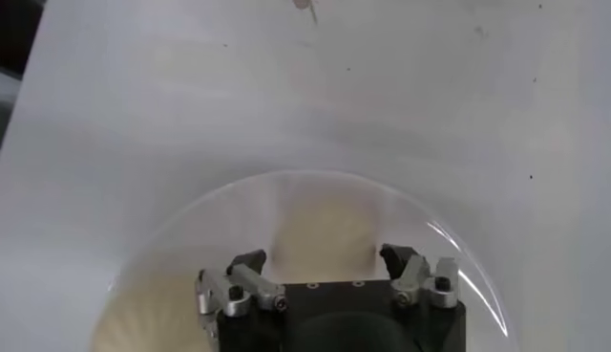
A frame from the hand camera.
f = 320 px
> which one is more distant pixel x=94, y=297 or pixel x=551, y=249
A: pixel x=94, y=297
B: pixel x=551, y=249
B
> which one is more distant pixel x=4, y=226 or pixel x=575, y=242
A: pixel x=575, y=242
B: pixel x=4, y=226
A
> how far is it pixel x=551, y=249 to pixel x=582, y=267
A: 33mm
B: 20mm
A
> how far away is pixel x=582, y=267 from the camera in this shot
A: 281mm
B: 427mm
A
